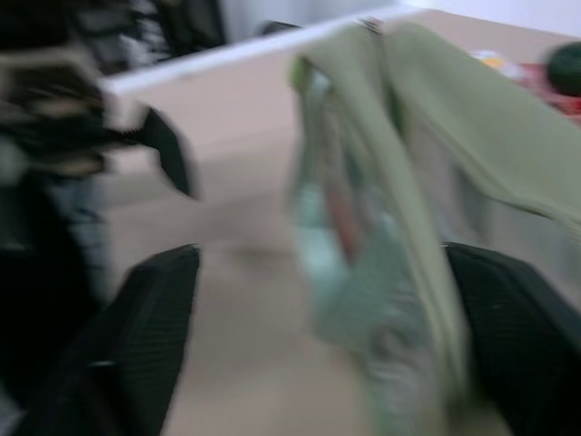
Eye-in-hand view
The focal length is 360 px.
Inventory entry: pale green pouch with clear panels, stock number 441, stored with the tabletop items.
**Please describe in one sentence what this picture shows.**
The picture is a blurry close-up of a pale green pouch with see-through parts between two black gripper fingers, above a beige surface with other objects in the background.

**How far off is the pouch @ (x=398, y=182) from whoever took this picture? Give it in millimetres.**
94

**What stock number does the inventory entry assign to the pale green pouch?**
The stock number is 441.

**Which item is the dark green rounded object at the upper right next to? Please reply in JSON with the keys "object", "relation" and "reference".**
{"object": "dark green rounded object", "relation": "next to", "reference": "red and white item"}

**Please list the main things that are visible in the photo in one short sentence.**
Visible are a pale green pouch, black gripper fingers, a dark mechanical device, a dark green rounded object, a red and white item, and a beige surface.

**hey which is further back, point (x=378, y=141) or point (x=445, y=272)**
point (x=378, y=141)

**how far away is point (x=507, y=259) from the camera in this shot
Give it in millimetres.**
75

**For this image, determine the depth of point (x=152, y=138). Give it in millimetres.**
235

